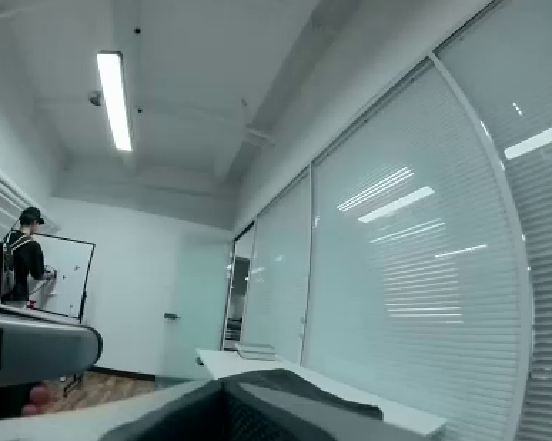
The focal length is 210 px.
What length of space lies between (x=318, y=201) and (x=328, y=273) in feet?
1.819

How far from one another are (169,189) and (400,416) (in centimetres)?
379.6

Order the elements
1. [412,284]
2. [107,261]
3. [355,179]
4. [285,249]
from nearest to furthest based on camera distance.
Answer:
[412,284]
[355,179]
[285,249]
[107,261]

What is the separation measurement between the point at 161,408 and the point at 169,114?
303.1 cm

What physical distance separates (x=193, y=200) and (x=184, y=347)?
2367 millimetres

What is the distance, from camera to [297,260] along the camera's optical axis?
1.627 meters

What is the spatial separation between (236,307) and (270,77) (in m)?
2.975

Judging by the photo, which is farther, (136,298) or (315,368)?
(136,298)

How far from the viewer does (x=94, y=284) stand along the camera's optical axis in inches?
87.71

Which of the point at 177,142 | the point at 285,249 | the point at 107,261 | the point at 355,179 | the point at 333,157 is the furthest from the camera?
the point at 177,142

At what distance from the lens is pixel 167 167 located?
350.5 cm

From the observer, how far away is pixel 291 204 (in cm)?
199.3

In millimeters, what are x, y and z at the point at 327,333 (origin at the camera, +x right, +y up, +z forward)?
(311, -611, 1106)

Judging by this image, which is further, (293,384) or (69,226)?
(69,226)

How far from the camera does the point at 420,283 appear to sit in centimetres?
78.8

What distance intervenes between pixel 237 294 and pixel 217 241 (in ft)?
2.994

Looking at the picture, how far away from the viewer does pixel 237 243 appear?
338.5 centimetres

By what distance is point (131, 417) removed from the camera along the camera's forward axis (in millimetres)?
40

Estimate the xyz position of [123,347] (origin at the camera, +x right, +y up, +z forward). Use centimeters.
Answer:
(-204.0, -166.0, 207.6)

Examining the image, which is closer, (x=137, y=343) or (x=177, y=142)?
(x=137, y=343)

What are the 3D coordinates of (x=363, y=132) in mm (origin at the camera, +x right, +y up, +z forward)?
(552, 564, 1373)

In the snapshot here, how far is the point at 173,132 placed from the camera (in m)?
2.890

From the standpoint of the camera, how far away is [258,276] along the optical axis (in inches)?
85.50
